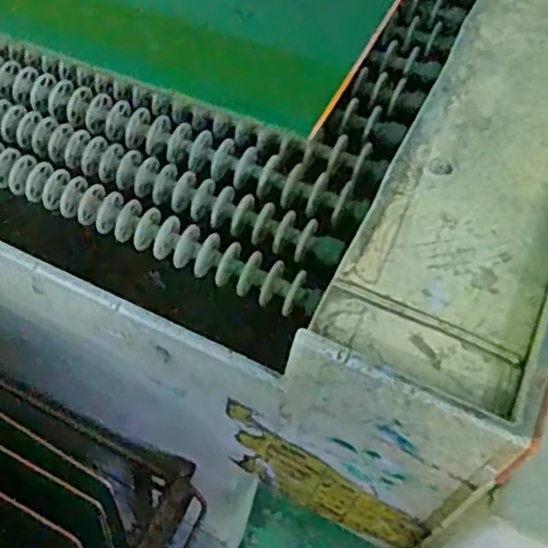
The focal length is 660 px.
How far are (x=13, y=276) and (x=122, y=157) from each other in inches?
6.12

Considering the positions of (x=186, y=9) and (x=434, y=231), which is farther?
(x=186, y=9)

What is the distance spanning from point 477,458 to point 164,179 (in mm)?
343

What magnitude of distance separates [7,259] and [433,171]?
0.356 metres

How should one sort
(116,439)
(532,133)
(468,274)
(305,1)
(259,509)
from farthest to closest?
(259,509) → (305,1) → (116,439) → (532,133) → (468,274)

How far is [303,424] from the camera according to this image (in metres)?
0.514

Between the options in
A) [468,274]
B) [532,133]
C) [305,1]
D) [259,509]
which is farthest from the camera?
[259,509]

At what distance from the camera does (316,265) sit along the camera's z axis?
0.581m

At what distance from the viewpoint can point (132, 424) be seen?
72.3 centimetres

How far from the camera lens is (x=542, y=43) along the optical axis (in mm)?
662

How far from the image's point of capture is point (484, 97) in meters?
0.611

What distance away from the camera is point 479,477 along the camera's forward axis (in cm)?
45.1

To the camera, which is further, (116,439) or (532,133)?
(116,439)

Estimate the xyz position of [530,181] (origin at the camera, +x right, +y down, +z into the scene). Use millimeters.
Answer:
(188, -72, 555)

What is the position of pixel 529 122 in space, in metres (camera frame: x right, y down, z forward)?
(0.202, -0.126, 0.595)

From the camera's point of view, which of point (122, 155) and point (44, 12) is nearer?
point (122, 155)

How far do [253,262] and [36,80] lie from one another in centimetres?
33.7

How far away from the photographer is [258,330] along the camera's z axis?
721 millimetres

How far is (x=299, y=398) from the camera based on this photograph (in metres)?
0.489

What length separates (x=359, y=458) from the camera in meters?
0.514

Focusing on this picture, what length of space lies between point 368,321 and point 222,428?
0.199 meters

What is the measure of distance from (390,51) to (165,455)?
507 mm

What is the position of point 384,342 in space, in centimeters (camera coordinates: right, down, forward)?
(6.6, 4.3, 44.9)
